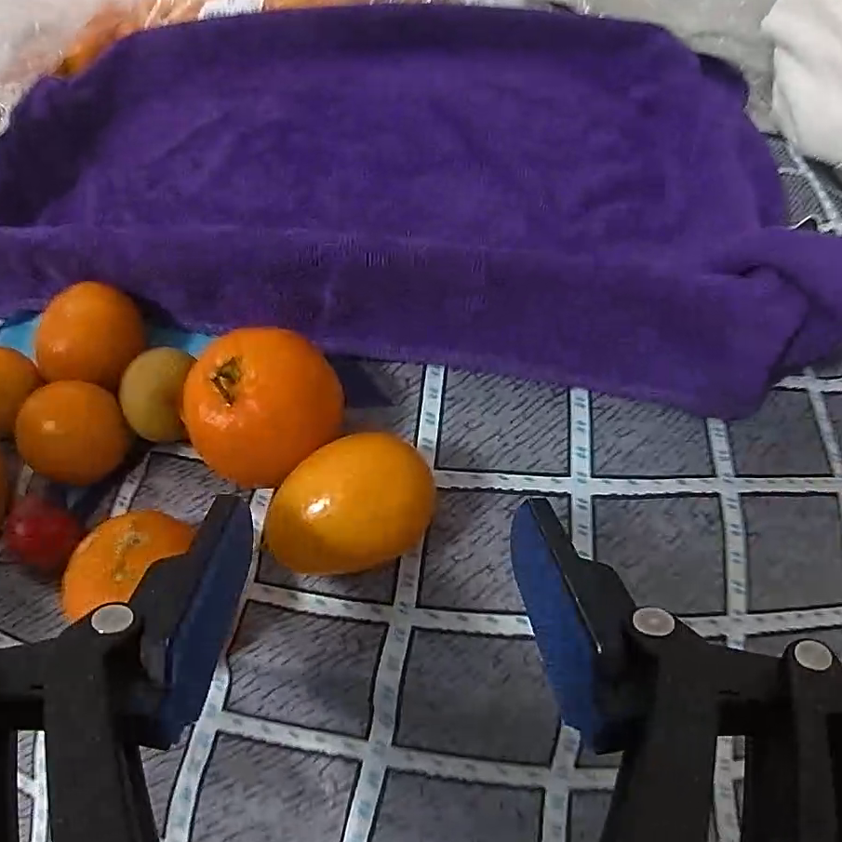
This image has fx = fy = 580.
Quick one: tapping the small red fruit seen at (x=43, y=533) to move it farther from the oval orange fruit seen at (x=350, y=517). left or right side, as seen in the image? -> right
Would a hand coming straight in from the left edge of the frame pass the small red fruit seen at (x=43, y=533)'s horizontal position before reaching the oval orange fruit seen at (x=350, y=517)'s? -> yes
